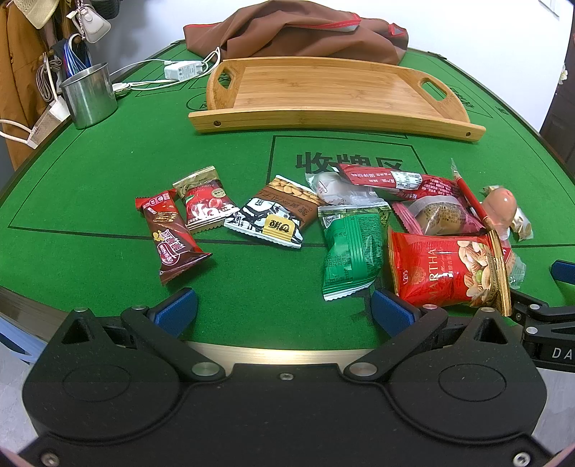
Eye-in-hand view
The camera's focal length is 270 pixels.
<question>Is the point at column 295, row 93 or is the point at column 234, row 176 the farther one from the camera?
[A] the point at column 295, row 93
[B] the point at column 234, row 176</question>
<answer>[A]</answer>
<question>Less than 10 centimetres between the lens and the point at column 104, row 199?
[A] No
[B] Yes</question>
<answer>[A]</answer>
<question>what is distance of the point at column 402, row 264 to the camera
[A] 14.9 centimetres
[B] 24.6 centimetres
[C] 40.5 centimetres</question>
<answer>[A]</answer>
